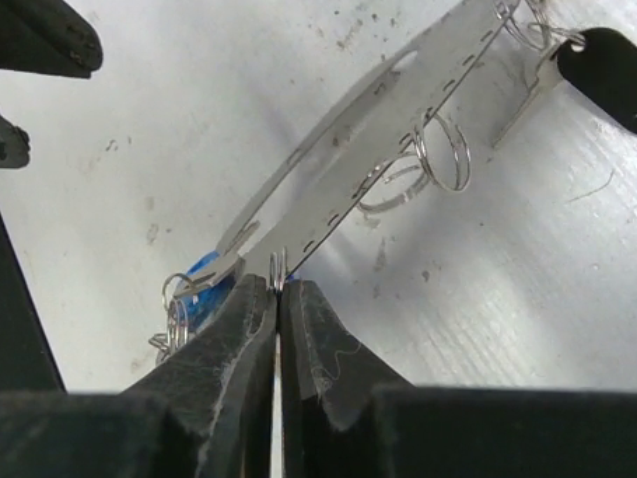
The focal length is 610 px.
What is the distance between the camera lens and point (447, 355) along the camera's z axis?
0.242m

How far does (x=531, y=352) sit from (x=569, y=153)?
0.073 meters

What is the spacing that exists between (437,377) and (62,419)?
224mm

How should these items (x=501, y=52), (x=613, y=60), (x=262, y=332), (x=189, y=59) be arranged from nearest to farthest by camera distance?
(x=262, y=332)
(x=613, y=60)
(x=501, y=52)
(x=189, y=59)

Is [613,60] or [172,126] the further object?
[172,126]

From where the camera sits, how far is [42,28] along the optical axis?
15.0 centimetres

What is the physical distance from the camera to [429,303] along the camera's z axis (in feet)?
0.809

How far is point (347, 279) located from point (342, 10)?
120 mm

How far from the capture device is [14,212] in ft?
1.271

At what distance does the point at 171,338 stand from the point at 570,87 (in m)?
0.201

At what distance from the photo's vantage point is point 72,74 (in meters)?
0.160

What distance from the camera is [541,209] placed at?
22.7cm

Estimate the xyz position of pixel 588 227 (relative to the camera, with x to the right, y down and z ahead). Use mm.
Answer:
(95, -4, 218)

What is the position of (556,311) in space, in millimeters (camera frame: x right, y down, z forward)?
(85, 26, 223)

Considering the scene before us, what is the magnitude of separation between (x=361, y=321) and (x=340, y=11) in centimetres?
13.8

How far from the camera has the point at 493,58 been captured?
9.34 inches

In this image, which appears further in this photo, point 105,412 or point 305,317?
point 305,317

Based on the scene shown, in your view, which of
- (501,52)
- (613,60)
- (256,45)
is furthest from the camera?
(256,45)

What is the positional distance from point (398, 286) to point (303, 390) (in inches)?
6.90

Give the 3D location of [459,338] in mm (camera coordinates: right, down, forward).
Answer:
(55, 38, 240)

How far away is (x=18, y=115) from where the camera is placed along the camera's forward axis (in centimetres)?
39.0

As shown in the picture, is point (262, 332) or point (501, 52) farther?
point (501, 52)

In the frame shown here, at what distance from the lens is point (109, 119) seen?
34.5 cm
